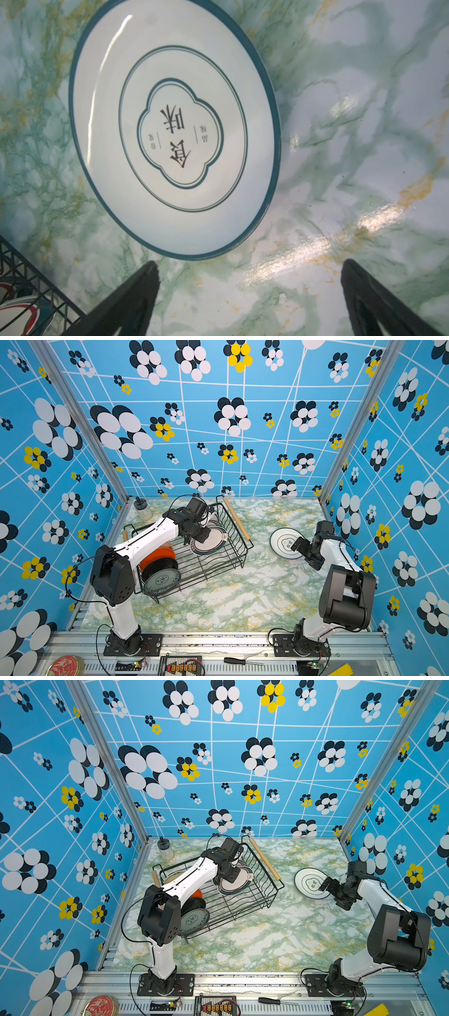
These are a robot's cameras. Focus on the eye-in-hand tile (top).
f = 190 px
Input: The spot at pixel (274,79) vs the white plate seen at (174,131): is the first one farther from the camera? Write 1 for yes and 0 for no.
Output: 0
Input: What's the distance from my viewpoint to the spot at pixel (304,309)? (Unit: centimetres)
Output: That's 15.2 centimetres.
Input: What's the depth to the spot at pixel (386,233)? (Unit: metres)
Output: Depth: 0.112 metres.
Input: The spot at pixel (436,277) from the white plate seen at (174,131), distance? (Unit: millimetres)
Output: About 203 millimetres.
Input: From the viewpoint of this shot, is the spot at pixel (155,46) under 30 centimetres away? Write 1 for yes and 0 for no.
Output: 1
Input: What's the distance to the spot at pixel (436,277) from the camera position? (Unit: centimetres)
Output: Maybe 10.5 centimetres.
